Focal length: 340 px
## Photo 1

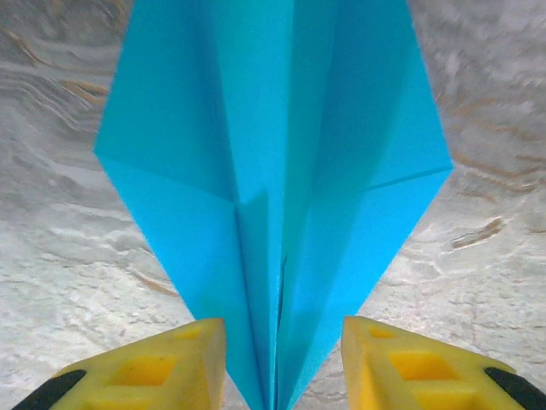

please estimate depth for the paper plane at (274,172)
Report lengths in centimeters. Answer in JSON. {"result_cm": 11.1}
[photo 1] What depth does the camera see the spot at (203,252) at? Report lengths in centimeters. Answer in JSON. {"result_cm": 12.0}
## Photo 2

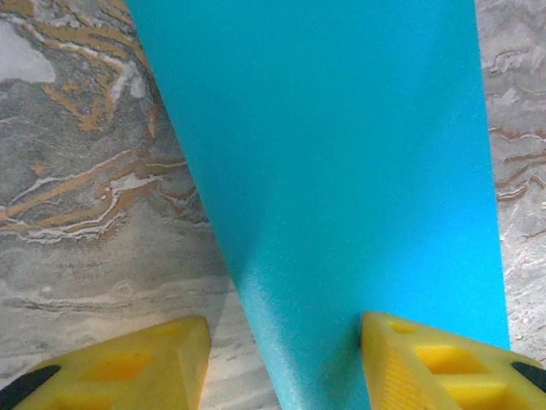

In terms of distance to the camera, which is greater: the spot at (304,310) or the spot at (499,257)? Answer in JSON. {"result": "spot at (499,257)"}
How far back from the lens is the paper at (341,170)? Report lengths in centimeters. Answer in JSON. {"result_cm": 9.0}
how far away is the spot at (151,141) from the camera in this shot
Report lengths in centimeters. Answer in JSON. {"result_cm": 7.9}
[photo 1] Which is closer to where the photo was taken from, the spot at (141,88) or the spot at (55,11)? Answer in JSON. {"result": "spot at (141,88)"}
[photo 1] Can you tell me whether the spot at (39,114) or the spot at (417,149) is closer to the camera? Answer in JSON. {"result": "spot at (417,149)"}
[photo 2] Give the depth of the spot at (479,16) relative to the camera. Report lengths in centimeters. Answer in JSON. {"result_cm": 9.7}
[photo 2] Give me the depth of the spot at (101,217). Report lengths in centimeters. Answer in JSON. {"result_cm": 7.9}
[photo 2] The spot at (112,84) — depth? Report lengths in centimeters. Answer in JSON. {"result_cm": 7.4}
